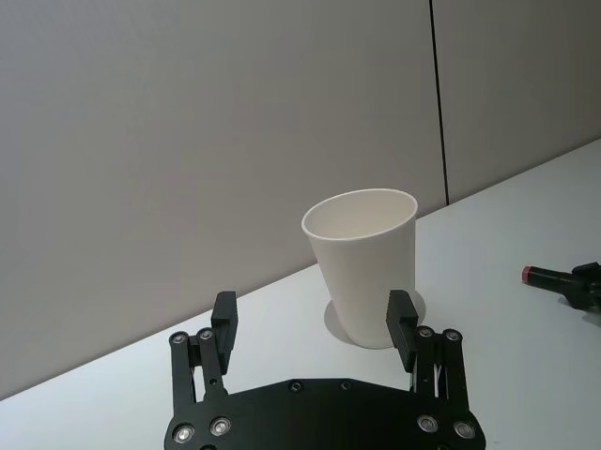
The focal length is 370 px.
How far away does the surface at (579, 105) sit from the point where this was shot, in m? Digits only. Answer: 0.551
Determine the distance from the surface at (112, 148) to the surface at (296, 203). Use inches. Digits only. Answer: 7.6
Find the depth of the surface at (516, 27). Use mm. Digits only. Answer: 458
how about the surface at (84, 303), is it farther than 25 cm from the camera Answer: yes
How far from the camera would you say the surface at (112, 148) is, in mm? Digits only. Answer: 327
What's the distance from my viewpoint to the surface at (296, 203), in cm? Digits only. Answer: 41.8
